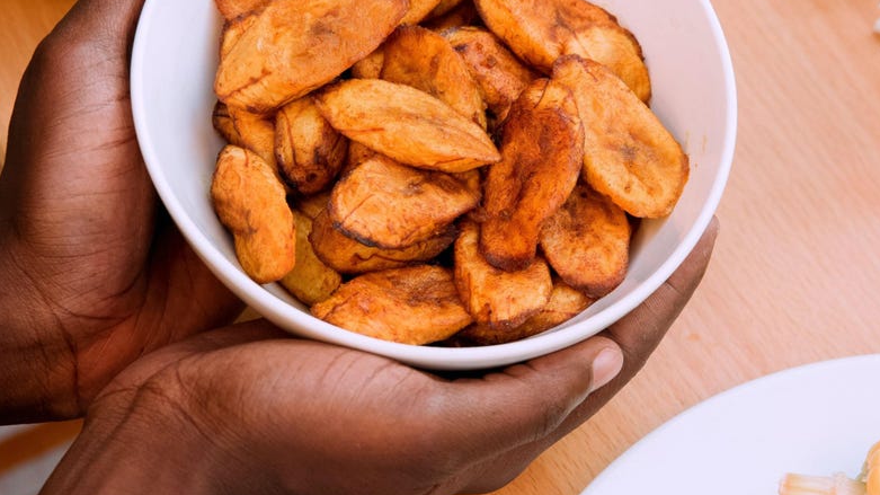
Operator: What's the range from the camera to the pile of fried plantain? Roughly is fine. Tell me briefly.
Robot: Around 50 cm.
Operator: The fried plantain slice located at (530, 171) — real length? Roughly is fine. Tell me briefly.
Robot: Around 5 cm, longest side.
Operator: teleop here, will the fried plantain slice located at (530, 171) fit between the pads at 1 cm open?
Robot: No.
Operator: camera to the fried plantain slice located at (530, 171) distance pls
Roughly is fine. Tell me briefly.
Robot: 50 cm, roughly.
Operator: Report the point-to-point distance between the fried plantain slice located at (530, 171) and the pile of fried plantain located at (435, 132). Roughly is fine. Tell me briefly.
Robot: Around 3 cm, point to point.
